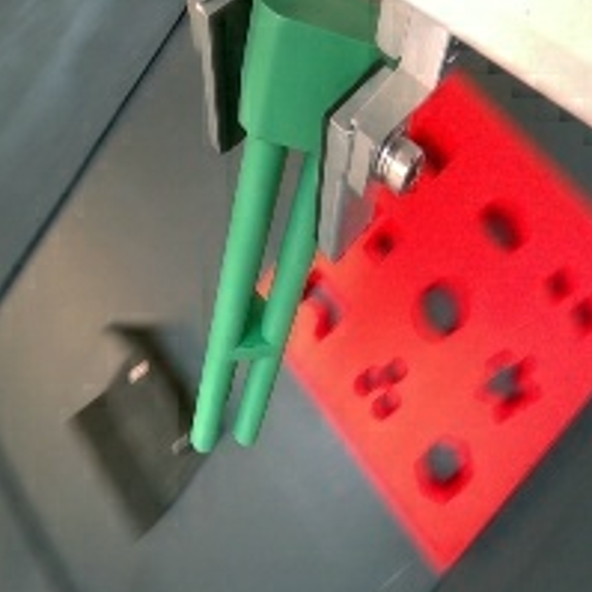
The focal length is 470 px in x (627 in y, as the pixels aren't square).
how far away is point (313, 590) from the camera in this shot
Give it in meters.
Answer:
0.446 m
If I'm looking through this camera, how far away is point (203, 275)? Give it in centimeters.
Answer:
48.8 cm
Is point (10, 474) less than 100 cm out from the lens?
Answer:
Yes
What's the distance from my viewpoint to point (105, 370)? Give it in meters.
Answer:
0.509 m
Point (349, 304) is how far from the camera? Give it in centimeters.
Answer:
40.3 cm
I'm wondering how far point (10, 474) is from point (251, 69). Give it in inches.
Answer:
22.2 in
